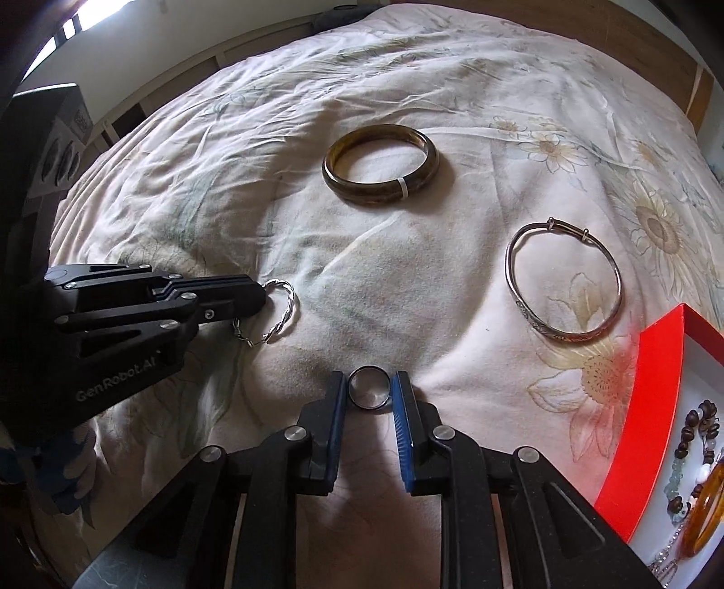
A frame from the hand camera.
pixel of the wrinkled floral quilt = (407,281)
